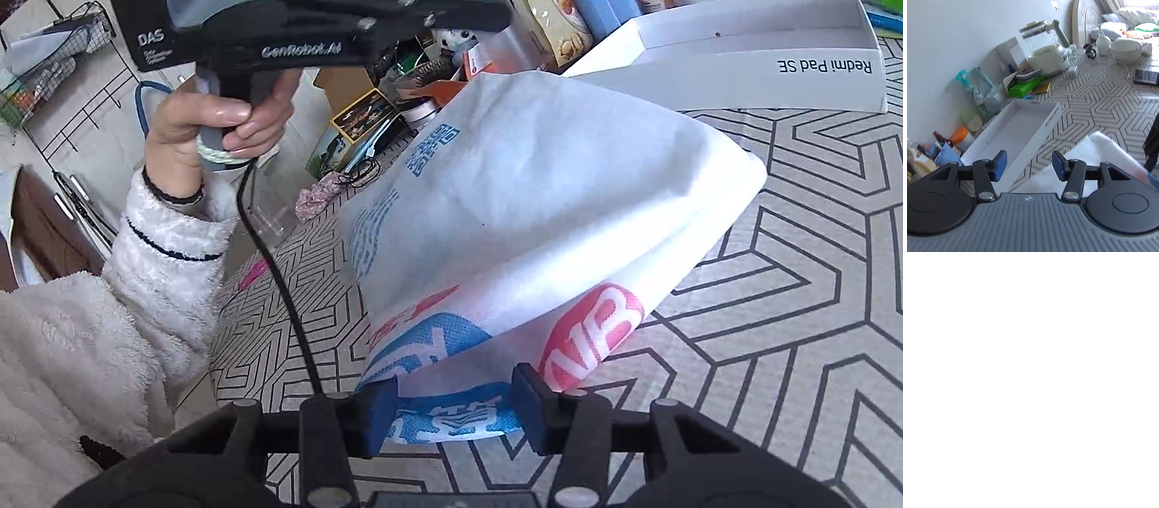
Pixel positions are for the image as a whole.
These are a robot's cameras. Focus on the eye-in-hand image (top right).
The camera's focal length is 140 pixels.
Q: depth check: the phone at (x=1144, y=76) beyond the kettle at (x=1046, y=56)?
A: no
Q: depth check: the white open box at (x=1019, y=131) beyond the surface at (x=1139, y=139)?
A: yes
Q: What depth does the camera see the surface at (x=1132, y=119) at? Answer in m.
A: around 0.292 meters
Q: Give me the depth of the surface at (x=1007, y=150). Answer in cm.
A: around 39.8 centimeters
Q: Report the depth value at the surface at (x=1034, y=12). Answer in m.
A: around 0.688 meters
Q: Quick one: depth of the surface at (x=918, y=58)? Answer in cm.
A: around 33.3 centimeters
